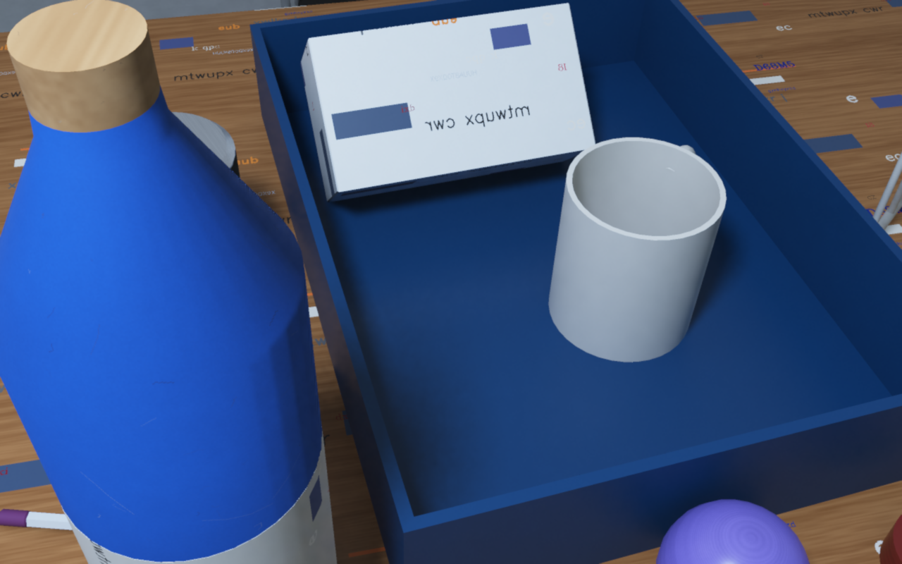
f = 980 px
nearer the camera, the box seen at [445, 100] or the mug seen at [628, 272]: the mug
the spot at [595, 99] ↔ the mug seen at [628, 272] distance: 27 centimeters
the bottle seen at [153, 317] observed depth: 24 centimeters
the spot at [543, 542] distance from viewpoint: 44 centimeters
sensor-to-spot at [595, 99] distance: 74 centimeters
farther from lens, the spot at [712, 304] or the spot at [148, 278]: the spot at [712, 304]
the spot at [411, 200] vs the spot at [760, 379] nearer: the spot at [760, 379]
the spot at [808, 156] distance from lens: 58 centimeters
